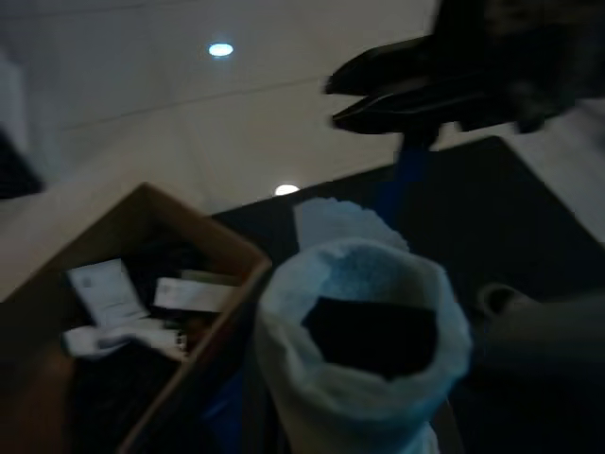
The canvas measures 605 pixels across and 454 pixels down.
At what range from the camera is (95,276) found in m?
0.605

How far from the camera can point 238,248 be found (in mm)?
614

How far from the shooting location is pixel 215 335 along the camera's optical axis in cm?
53.5

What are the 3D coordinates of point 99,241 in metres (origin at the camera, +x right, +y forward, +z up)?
(-0.331, 0.614, -0.022)

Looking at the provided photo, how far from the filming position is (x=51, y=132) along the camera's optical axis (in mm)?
887

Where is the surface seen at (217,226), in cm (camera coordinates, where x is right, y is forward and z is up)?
(-13.8, 61.2, 0.2)

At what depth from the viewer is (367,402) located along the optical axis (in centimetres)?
10.3

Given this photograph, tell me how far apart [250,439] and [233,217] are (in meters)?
0.732

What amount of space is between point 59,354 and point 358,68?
649mm

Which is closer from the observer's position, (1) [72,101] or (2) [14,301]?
(2) [14,301]

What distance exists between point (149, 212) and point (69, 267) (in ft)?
0.517

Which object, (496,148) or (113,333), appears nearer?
(113,333)

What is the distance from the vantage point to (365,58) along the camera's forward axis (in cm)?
22.2

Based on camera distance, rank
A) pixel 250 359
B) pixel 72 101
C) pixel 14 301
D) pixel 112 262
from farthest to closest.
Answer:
pixel 72 101, pixel 112 262, pixel 14 301, pixel 250 359

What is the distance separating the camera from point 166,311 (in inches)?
24.45

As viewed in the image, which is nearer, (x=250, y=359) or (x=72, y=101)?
(x=250, y=359)

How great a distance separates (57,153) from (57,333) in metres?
0.449

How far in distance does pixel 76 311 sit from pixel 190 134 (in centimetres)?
48.0

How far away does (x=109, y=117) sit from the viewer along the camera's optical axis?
0.924 meters

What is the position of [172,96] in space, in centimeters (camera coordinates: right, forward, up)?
(-34.0, 98.2, 34.4)

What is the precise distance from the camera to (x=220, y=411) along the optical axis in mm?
603

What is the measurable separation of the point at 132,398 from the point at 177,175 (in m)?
0.479

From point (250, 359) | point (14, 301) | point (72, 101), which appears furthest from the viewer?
point (72, 101)
